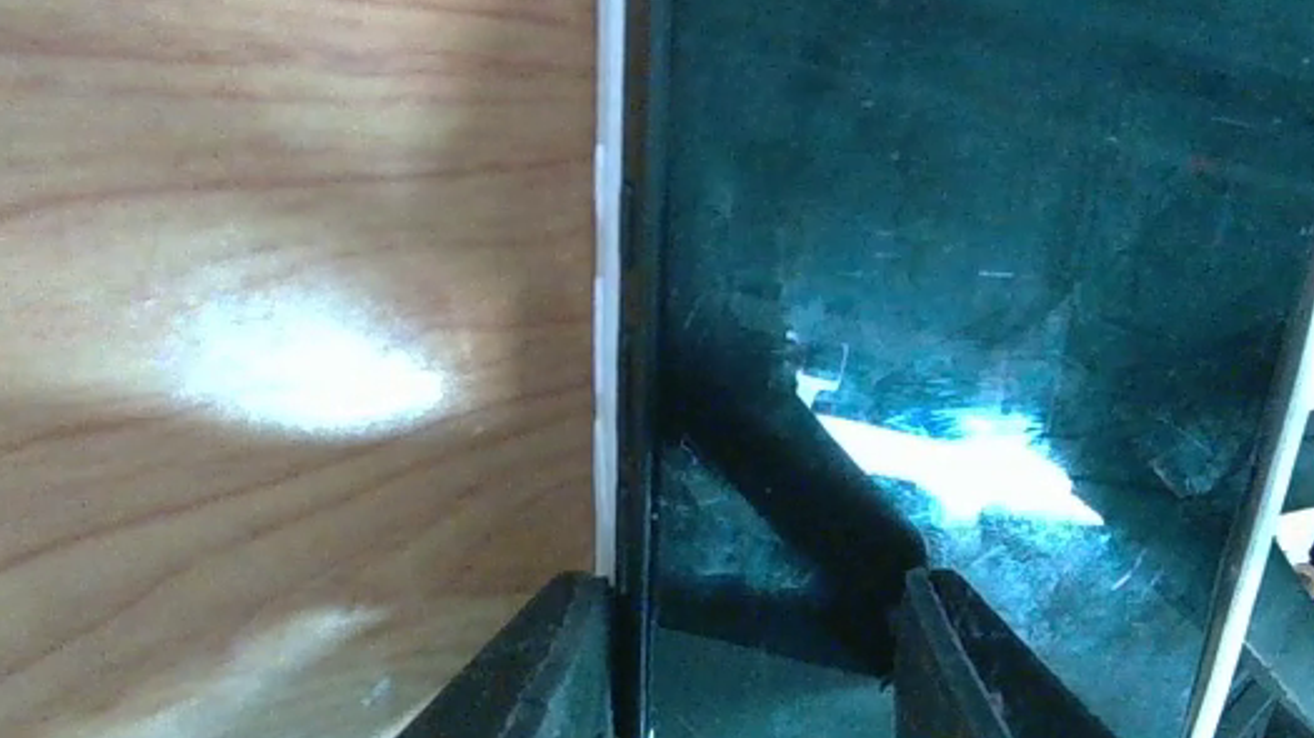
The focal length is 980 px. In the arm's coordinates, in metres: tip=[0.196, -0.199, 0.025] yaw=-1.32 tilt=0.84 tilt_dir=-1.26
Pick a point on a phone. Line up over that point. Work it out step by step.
Phone: at (1004, 46)
Spot straight below the gripper: (751, 628)
Offset right in the image ≈ 0.024 m
Offset up in the image ≈ 0.054 m
Image right, in the arm's axes = (cos(yaw), sin(yaw)) = (cos(-1.32), sin(-1.32)) = (0.248, -0.969)
Image up, in the arm's axes = (-sin(yaw), cos(yaw)) = (0.969, 0.248)
Move = offset right * image right + offset up * image up = 0.024 * (0.248, -0.969) + 0.054 * (0.969, 0.248) = (0.058, -0.010) m
Target = tip + move = (0.196, -0.199) + (0.058, -0.010) = (0.254, -0.209) m
Distance to move = sqrt(0.058^2 + (-0.010)^2) = 0.059 m
Lined up before moving (within 0.02 m)? 0.059 >= 0.02, so no
